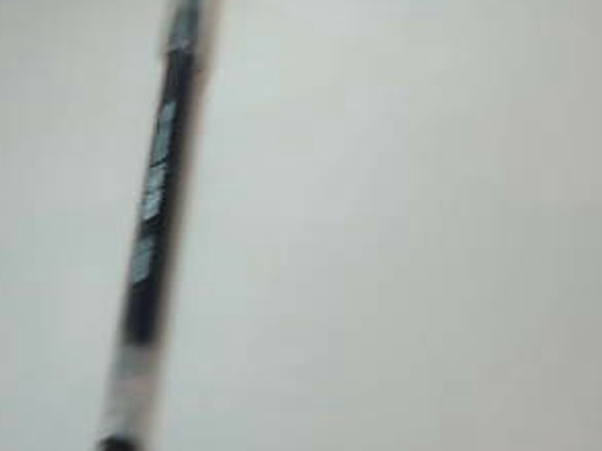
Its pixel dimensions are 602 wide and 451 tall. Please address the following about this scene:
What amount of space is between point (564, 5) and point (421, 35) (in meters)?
0.040

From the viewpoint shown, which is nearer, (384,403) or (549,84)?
(384,403)

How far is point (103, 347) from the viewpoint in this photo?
8.00 inches

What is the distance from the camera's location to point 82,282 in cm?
21.2

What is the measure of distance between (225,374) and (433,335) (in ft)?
0.146

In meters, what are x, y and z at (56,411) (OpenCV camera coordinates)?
(-0.050, 0.038, 0.196)

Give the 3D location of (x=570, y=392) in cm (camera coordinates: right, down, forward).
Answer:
(5.4, 3.3, 18.7)

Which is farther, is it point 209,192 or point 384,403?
point 209,192

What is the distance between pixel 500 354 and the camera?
0.193 meters

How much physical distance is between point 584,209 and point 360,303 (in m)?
0.056

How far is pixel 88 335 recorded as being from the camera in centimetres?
20.5

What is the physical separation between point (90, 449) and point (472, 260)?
0.090 m

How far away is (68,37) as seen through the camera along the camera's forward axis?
0.838ft

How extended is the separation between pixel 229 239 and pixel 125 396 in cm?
4.2

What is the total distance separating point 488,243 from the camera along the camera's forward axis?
20.7 cm

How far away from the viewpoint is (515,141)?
0.727ft

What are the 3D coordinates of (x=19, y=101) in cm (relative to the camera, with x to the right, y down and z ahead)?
(-7.4, -3.3, 24.4)

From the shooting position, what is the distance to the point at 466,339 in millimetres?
195

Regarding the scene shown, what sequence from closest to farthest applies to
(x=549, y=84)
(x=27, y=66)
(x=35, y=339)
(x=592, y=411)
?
(x=592, y=411)
(x=35, y=339)
(x=549, y=84)
(x=27, y=66)

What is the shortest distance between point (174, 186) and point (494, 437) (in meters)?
0.094

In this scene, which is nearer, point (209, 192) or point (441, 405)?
point (441, 405)

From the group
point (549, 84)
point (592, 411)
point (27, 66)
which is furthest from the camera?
point (27, 66)

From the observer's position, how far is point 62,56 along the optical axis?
0.252 m
